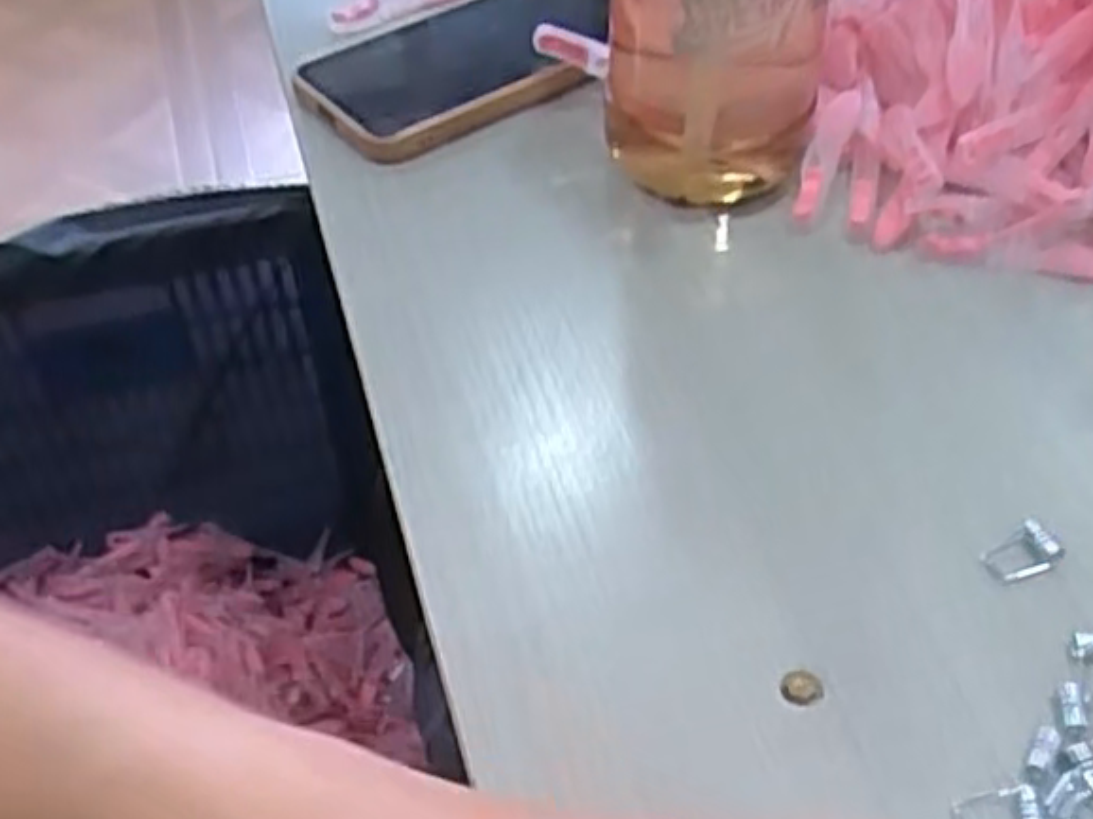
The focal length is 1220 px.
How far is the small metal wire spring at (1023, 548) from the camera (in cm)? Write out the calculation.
Endpoints: (996, 581), (1053, 534)
True span ≈ 2.2 cm
Span in the image = sqrt((1053 - 996)^2 + (581 - 534)^2) = 74 px
Distance from the camera = focal length * true span / span in the image = 1220 * 2.2 / 74 = 36.3 cm
